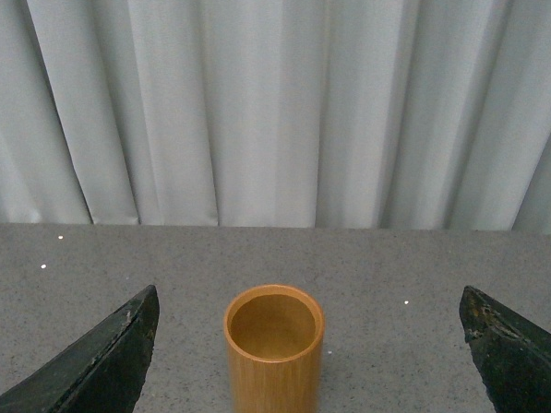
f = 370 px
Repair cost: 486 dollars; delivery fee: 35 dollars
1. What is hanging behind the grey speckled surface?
A pale grey curtain
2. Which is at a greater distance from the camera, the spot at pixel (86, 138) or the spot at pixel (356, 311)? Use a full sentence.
Comparing how far the spot at pixel (86, 138) and the spot at pixel (356, 311) are from the camera, the farther is the spot at pixel (86, 138).
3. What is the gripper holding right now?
Nothing
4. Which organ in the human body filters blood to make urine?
The kidney
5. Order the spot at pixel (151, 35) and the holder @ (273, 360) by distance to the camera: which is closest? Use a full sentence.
From the camera's viewpoint, the closer of the spot at pixel (151, 35) and the holder @ (273, 360) is the holder @ (273, 360).
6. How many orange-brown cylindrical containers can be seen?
There is one orange-brown cylindrical container.
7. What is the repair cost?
486 dollars
